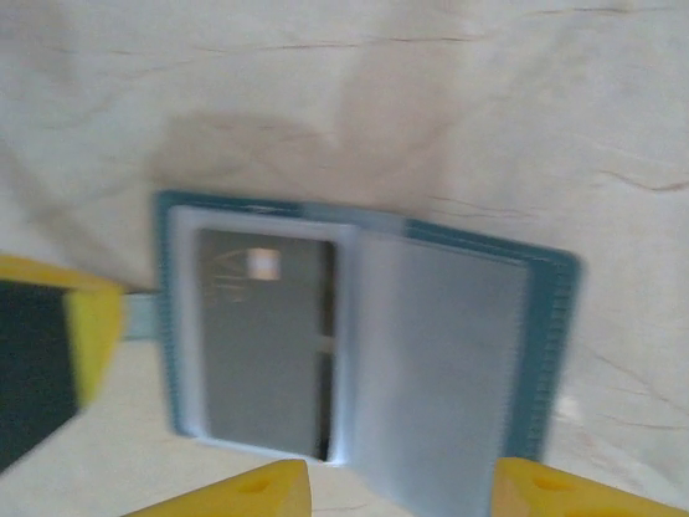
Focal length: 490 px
Q1. how far left or right do the fingers have to go to be in line with the dark grey card @ (262, 361)
Give it in m. Tell me briefly.
A1. Roughly 0.049 m to the left.

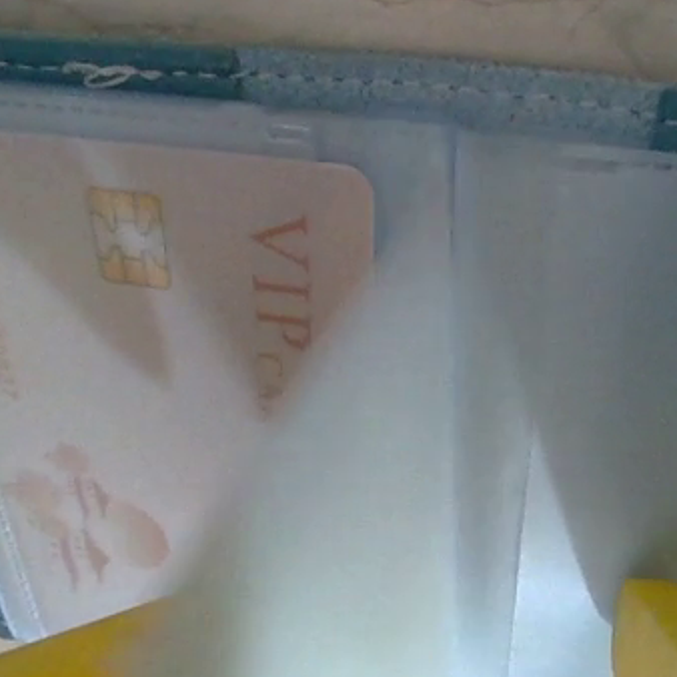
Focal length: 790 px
Q2. how far left or right do the fingers have to go to be in line with the pale credit card @ (129, 363)
Give it in m. Tell me briefly.
A2. Roughly 0.039 m to the left.

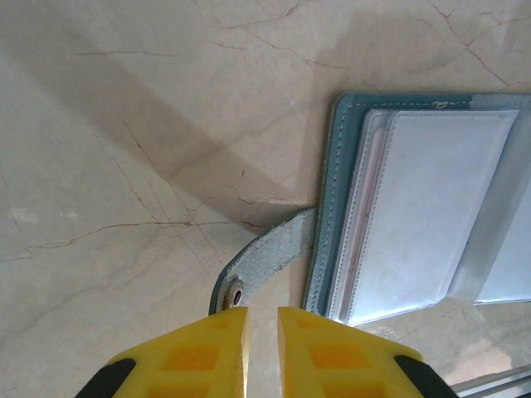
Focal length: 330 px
Q3. how far left or right do the fingers have to go to be in line with the card holder @ (427, 215)
Give it in m. Tell me briefly.
A3. Roughly 0.066 m to the right.

